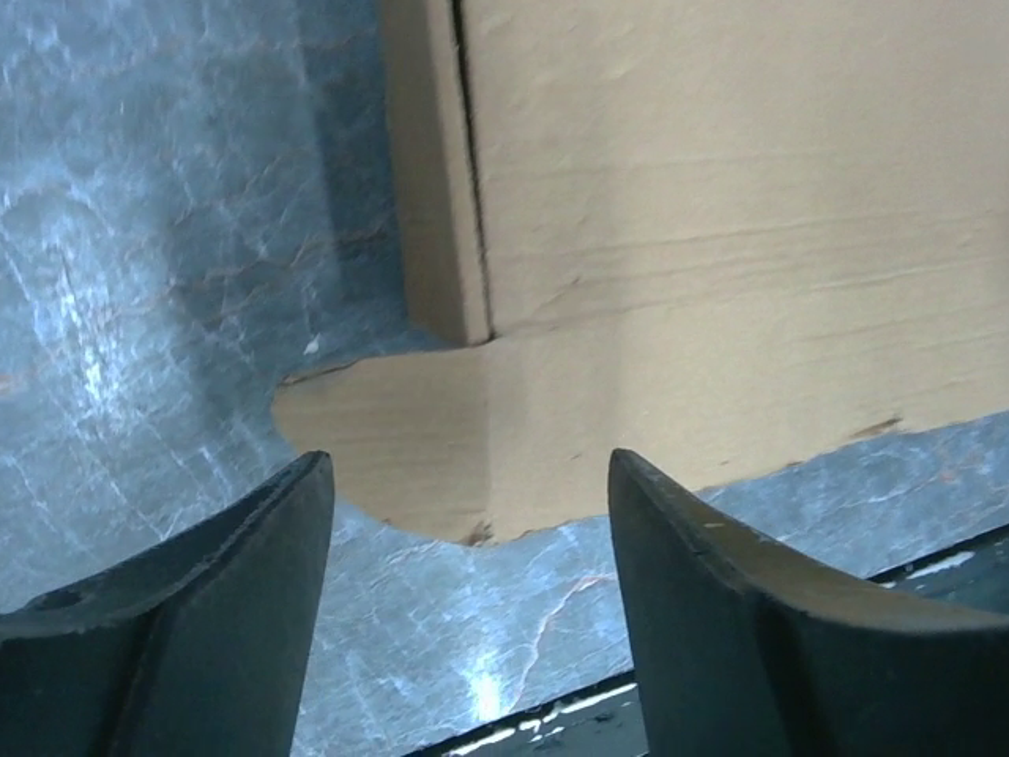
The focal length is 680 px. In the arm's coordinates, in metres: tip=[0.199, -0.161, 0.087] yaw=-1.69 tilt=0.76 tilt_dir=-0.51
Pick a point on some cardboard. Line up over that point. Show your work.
Cardboard: at (803, 212)
Going straight down, the gripper lands at: (441, 442)
Gap right in the picture ≈ 0.104 m
Gap up in the picture ≈ 0.056 m
Picture right, in the arm's axes = (cos(yaw), sin(yaw)) = (cos(-1.69), sin(-1.69)) = (-0.119, -0.993)
Picture up, in the arm's axes = (-sin(yaw), cos(yaw)) = (0.993, -0.119)
Move = gap right · picture right + gap up · picture up = 0.104 · (-0.119, -0.993) + 0.056 · (0.993, -0.119) = (0.043, -0.110) m
Goal = tip + move = (0.199, -0.161) + (0.043, -0.110) = (0.242, -0.271) m
Distance to move = √(0.043² + (-0.110)²) = 0.118 m
Lined up already (within 0.02 m)? 0.118 ≥ 0.02, so no
